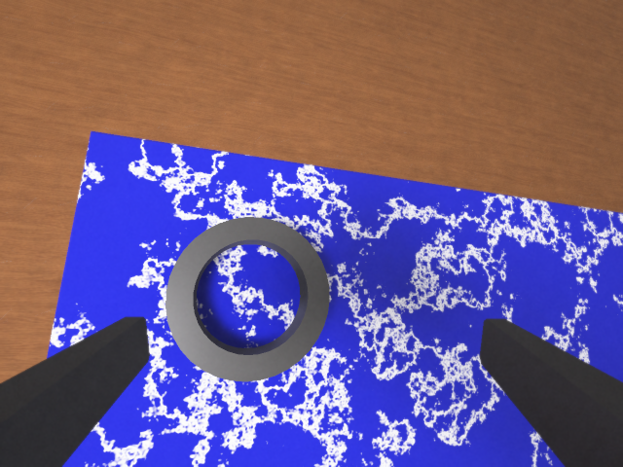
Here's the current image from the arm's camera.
Q1. Let me know the depth of pixel column 531, row 167.
1: 70.3 centimeters
2: 136.4 centimeters
A1. 2

Q2. Of pixel column 295, row 112 and pixel column 126, row 399, which one is farther from the camera?
1: pixel column 295, row 112
2: pixel column 126, row 399
A2. 1

Q3. So is pixel column 304, row 24 further from the camera than 300 centimeters, would you say?
1: Yes
2: No
A3. 2

